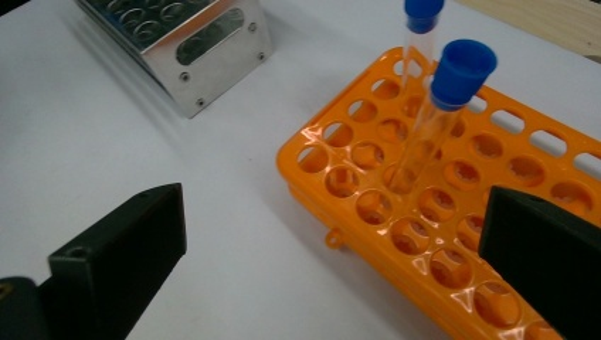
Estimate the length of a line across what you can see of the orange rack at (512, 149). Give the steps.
True size ~ 12.8 cm
Edge pixels: (397, 288), (495, 91)
Apparent size = sqrt((495 - 397)**2 + (288 - 91)**2) = 220 px
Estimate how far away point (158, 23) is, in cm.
21.9
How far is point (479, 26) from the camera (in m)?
0.271
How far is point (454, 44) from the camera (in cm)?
9.6
